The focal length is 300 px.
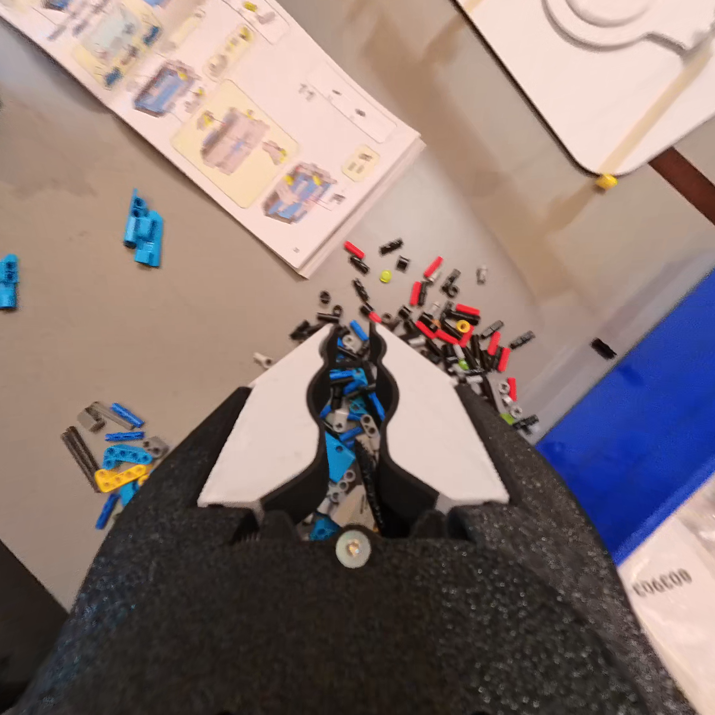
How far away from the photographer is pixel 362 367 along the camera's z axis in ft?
0.667

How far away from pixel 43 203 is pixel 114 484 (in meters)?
0.204

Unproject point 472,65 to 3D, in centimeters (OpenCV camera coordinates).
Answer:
(8.1, -20.7, 21.2)

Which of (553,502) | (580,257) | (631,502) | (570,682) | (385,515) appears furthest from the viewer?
(580,257)

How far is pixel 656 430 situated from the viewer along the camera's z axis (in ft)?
0.441

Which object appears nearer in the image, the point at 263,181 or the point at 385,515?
the point at 385,515

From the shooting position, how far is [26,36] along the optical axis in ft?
0.710

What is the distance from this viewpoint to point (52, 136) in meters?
0.215

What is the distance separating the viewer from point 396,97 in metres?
0.213

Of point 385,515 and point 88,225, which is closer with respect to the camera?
point 385,515

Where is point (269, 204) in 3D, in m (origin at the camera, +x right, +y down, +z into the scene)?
(-0.061, -0.106, 0.207)

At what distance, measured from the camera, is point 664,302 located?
8.07 inches

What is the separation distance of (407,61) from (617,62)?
14.4 centimetres

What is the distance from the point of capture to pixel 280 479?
6.7 centimetres

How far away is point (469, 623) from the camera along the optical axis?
43 mm

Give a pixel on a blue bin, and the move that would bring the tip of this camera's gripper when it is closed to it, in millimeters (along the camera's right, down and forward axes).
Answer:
[638,425], offset (137, 48, -7)

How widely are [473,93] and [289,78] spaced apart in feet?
0.424

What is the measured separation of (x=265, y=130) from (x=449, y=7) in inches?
6.27
